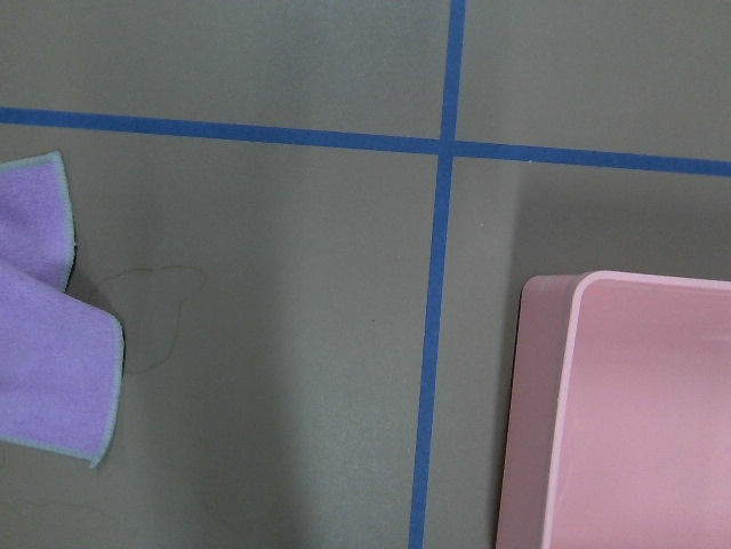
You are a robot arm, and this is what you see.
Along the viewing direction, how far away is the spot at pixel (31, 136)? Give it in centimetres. About 34.1 centimetres.
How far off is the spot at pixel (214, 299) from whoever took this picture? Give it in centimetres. About 35.3 centimetres.
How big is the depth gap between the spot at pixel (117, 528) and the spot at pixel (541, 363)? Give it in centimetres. About 6.6 centimetres.
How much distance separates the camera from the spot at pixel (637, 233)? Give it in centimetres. About 36.2 centimetres.
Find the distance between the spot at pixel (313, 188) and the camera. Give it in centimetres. About 35.0 centimetres.
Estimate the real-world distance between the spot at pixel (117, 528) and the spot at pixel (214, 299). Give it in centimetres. About 17.3 centimetres.
